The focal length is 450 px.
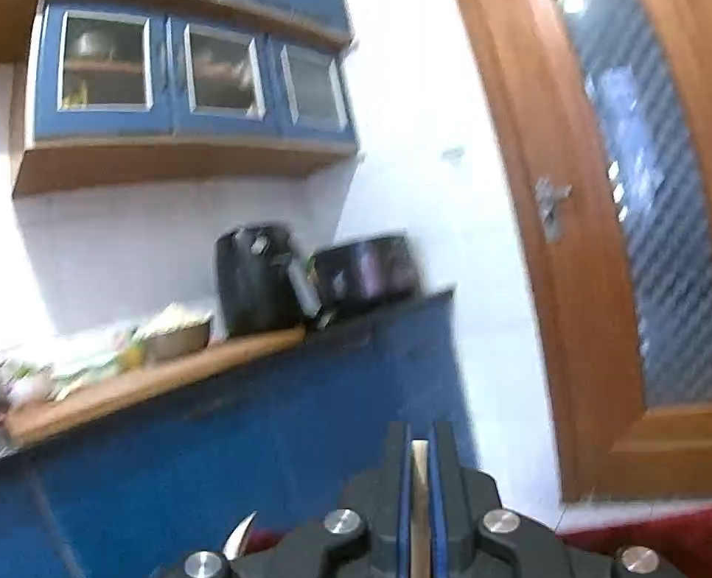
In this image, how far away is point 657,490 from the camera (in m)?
1.05

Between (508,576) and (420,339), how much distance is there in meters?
1.24

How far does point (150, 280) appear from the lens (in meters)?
1.22

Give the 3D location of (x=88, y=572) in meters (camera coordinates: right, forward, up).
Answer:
(-0.441, 0.512, -0.425)

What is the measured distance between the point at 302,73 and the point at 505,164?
71.8 cm

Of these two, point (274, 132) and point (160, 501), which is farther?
point (274, 132)

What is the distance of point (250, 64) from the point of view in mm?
1210

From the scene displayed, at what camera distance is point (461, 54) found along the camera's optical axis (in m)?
1.27

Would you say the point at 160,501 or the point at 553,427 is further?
the point at 553,427

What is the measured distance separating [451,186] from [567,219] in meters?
0.38

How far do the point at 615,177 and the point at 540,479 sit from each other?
1.00 metres

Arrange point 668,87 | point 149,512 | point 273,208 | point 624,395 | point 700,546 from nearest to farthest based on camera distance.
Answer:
point 700,546
point 149,512
point 668,87
point 624,395
point 273,208

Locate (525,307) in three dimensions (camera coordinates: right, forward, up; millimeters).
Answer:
(505, 1286, -52)

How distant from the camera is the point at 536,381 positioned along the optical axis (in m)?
1.30

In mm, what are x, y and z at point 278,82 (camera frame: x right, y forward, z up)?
(-253, 1277, 636)

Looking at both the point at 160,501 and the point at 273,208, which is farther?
the point at 273,208

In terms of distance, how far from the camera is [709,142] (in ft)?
2.83

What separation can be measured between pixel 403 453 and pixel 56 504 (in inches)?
26.83

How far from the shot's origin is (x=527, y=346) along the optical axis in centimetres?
130.1

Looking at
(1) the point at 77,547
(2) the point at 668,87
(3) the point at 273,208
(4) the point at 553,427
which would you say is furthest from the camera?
(3) the point at 273,208

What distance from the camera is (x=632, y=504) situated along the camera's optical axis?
43.52 inches

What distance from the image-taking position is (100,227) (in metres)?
1.11

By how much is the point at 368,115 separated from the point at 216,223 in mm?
640
